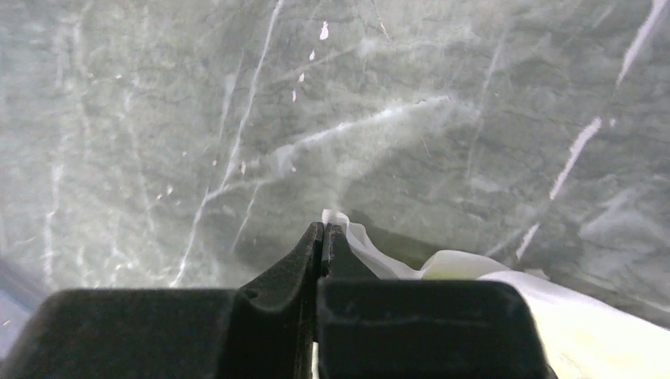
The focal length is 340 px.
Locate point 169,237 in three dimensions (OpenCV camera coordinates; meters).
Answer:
(-0.119, 0.034, 0.236)

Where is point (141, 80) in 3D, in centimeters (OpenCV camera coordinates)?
(-11.2, -6.0, 19.1)

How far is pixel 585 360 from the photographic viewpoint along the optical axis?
0.135m

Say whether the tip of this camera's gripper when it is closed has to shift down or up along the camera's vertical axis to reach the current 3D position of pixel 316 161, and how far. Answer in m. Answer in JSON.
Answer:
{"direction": "up", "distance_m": 0.031}

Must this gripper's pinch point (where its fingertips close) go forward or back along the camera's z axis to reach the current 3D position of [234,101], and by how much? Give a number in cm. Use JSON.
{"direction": "forward", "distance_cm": 1.9}

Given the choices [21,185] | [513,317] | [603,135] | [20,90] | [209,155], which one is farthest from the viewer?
[21,185]

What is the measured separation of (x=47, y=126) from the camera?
252mm

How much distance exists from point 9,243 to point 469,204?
48.5 centimetres

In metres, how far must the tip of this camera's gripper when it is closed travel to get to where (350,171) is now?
0.028

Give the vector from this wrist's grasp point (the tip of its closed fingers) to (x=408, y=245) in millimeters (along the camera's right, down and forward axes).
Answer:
(37, 8, 7)

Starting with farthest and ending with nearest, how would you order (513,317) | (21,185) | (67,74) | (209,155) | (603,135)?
1. (21,185)
2. (67,74)
3. (209,155)
4. (603,135)
5. (513,317)

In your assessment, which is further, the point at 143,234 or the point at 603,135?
the point at 143,234

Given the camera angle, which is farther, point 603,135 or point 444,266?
point 444,266

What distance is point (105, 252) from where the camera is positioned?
0.937ft

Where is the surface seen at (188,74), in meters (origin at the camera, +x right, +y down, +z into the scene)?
(-0.078, -0.058, 0.174)

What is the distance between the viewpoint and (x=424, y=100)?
0.425 ft

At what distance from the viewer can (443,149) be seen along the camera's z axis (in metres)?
0.133

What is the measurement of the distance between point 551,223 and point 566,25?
0.220 feet

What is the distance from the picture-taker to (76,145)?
0.244m

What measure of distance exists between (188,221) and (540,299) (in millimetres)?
198

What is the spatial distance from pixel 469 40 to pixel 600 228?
0.080 m

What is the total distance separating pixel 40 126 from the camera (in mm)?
256

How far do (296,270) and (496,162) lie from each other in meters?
0.084

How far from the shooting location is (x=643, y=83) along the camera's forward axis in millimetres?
101

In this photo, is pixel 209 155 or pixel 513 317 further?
pixel 209 155

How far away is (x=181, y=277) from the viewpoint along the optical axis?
0.816 ft

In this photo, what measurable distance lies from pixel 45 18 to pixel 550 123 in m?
0.278
